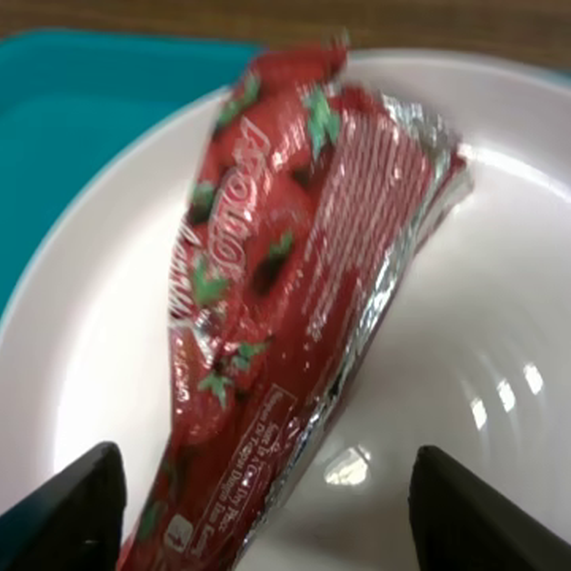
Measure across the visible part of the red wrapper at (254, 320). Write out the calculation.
Real size ≈ 4.7 cm
Endpoints: (172, 275), (351, 374)
Apparent size = √((351 - 172)² + (374 - 275)²) = 205 px
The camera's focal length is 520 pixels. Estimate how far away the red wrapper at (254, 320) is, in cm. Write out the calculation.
Depth = focal length · real size / apparent size = 520 · 4.7 / 205 = 11.9 cm
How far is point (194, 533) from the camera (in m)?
0.105
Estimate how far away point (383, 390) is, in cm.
12.2
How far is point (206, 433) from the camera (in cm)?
10.9
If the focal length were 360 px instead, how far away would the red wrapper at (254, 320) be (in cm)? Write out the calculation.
Depth = focal length · real size / apparent size = 360 · 4.7 / 205 = 8.3 cm
